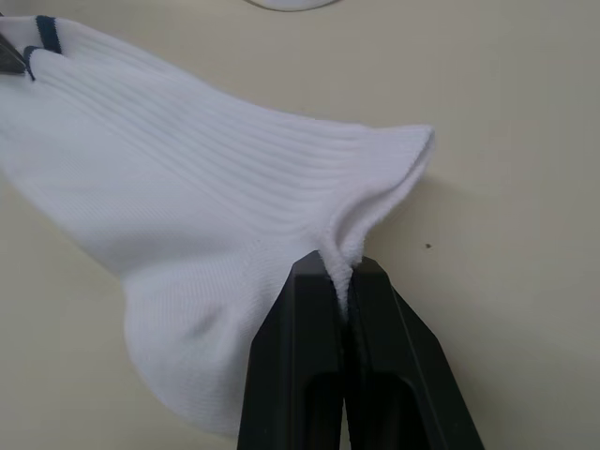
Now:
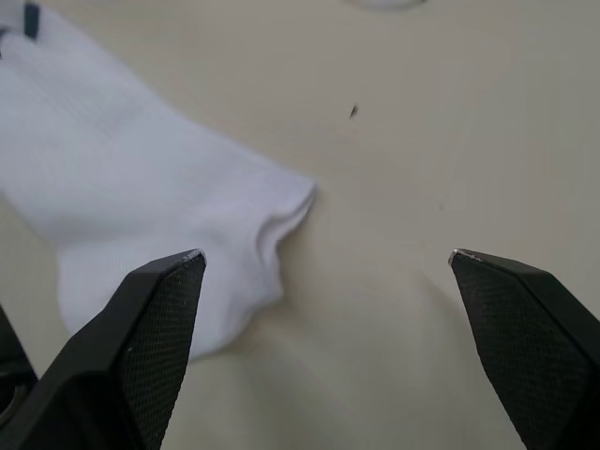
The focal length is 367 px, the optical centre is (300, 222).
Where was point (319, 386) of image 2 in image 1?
out of view
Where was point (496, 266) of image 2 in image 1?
on the gripper
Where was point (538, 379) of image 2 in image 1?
on the gripper
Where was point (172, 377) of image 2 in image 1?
on the gripper
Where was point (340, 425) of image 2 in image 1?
out of view
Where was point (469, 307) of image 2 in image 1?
on the gripper
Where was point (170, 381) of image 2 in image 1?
on the gripper
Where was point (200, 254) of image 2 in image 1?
on the gripper
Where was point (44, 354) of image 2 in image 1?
out of view
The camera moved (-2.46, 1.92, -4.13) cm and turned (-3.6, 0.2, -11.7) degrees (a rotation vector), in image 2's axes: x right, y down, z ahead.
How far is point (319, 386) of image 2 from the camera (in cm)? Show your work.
Match in image 1: out of view, so can't triangulate
Estimated depth ≈ 11.4 cm
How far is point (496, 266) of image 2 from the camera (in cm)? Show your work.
Match in image 1: it moves with the camera, so can't triangulate
Estimated depth ≈ 8.1 cm
